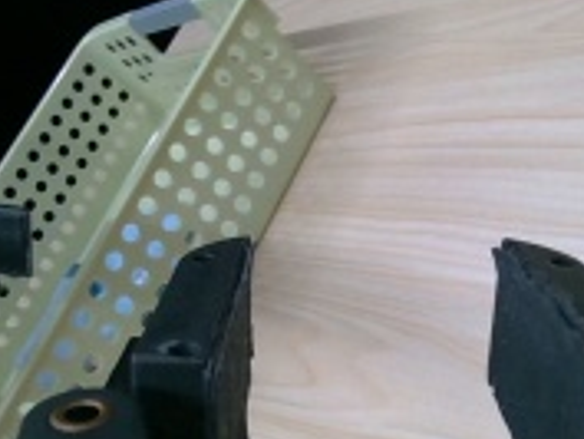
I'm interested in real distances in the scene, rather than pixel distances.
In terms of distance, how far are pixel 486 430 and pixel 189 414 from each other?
7.45 inches

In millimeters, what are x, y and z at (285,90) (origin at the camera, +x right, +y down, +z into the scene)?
(-3, -69, 386)

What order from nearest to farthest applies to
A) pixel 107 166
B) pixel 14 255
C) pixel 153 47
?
pixel 14 255, pixel 153 47, pixel 107 166

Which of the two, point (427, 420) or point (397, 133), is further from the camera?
point (397, 133)

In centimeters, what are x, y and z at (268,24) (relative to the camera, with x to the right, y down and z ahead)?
(-1.2, -10.0, 37.4)

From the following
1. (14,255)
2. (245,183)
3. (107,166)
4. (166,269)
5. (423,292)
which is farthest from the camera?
(107,166)

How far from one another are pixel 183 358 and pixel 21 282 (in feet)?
1.507

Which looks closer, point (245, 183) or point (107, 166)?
point (245, 183)

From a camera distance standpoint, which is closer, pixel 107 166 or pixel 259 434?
pixel 259 434

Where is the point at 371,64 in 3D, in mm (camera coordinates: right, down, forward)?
(45, -87, 407)

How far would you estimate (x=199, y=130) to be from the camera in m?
0.352

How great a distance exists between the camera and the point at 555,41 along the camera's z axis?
316mm

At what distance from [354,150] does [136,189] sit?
0.114 meters

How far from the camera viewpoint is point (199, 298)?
3.29 inches

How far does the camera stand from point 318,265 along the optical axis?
1.122 ft

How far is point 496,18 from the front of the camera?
1.157 feet

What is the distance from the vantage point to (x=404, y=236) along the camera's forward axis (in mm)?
314

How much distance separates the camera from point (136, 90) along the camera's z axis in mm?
538

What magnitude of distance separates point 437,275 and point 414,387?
0.048m

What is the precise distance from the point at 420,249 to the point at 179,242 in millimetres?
118

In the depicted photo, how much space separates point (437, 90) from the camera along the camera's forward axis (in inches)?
13.93

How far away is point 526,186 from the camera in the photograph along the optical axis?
28.2 cm

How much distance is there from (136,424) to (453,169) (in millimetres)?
266
